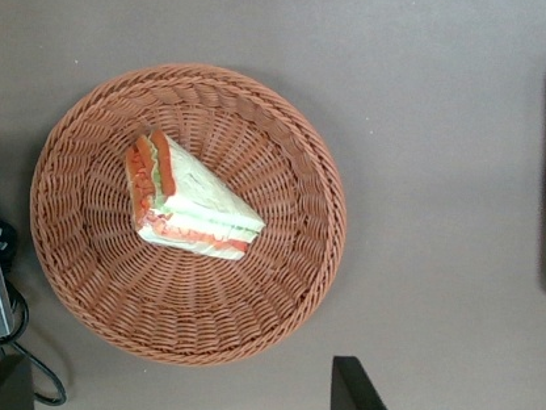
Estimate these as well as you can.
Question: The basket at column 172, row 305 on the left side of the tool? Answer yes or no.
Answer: yes

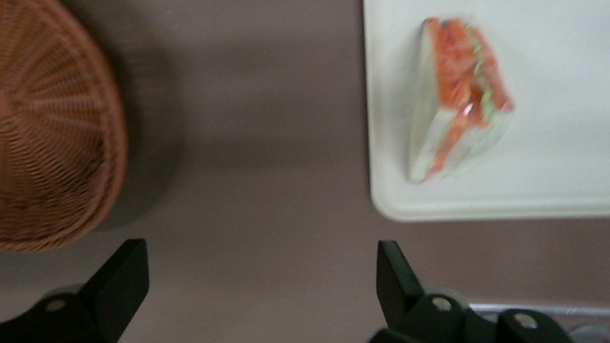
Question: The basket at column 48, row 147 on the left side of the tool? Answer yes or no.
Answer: yes

